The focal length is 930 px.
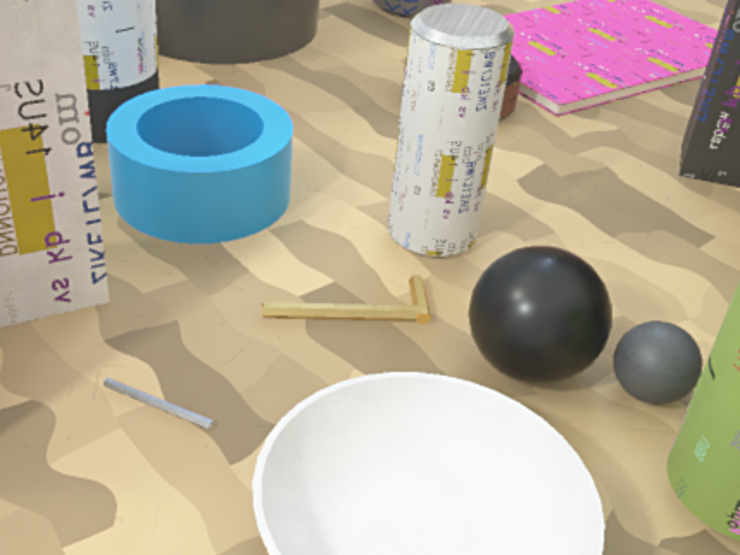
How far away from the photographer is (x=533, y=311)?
42.2 centimetres

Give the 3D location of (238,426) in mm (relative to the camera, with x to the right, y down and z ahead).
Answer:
(-60, 68, 423)

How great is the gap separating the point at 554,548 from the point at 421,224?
21.3 centimetres

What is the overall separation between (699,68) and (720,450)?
1.553ft

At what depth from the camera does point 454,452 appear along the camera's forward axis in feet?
1.338

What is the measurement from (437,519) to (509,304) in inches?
4.05

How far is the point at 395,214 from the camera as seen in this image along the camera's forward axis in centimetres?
53.7

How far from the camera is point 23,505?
14.79 inches

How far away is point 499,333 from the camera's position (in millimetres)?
430

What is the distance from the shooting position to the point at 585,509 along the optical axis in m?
0.364

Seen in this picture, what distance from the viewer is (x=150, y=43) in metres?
0.607

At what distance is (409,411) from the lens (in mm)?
411

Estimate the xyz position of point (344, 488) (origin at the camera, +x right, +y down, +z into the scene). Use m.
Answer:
(-0.011, 0.089, 0.393)

